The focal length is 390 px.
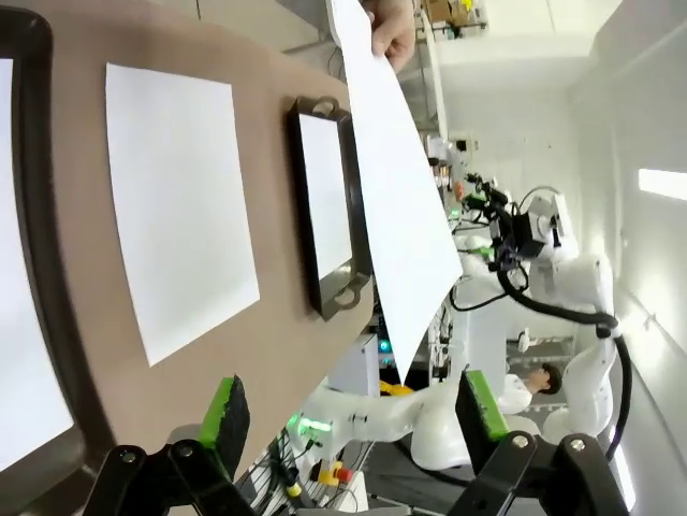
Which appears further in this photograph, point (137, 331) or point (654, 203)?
point (654, 203)

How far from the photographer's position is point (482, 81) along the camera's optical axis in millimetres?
3942

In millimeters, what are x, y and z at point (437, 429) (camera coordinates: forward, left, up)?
(798, -215, -374)

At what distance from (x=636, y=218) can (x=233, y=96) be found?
11.711ft

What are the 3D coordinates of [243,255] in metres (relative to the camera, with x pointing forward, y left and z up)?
(0.504, 0.130, 0.009)

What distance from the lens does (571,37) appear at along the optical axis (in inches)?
119.20

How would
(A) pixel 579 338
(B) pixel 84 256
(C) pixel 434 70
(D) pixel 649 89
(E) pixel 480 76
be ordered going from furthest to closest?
(A) pixel 579 338 > (E) pixel 480 76 > (C) pixel 434 70 > (D) pixel 649 89 > (B) pixel 84 256

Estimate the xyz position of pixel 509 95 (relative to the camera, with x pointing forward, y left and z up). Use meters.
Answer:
(4.219, -2.090, 2.078)

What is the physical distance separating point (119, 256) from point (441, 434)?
74.6 centimetres

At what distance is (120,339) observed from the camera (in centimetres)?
31.5

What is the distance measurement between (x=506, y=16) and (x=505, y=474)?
4.90 meters

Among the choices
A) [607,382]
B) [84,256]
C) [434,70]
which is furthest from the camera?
[434,70]

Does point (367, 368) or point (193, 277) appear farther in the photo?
point (367, 368)

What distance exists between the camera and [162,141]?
36.7 centimetres

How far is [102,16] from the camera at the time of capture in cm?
26.9

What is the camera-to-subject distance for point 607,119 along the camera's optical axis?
10.001 ft

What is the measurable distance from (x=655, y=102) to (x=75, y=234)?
328.9 centimetres

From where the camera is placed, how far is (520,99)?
4195mm

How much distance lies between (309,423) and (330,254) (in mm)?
420

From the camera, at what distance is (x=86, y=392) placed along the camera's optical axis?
0.25 meters

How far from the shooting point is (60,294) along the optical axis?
0.776 feet

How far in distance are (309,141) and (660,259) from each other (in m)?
3.04

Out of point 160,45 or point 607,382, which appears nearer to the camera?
point 160,45
